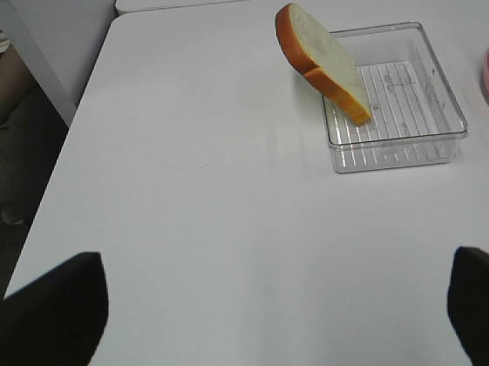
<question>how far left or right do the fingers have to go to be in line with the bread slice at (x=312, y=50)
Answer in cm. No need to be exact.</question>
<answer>4 cm to the right</answer>
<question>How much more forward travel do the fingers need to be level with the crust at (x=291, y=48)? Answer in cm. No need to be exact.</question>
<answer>approximately 33 cm</answer>
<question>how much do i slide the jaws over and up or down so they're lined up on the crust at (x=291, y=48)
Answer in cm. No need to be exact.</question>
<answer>2 cm to the right; 3 cm up</answer>
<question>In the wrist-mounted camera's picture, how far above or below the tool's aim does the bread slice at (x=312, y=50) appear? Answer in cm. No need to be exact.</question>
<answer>3 cm up</answer>
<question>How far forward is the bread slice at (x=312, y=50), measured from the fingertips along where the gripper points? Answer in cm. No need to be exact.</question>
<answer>approximately 34 cm</answer>
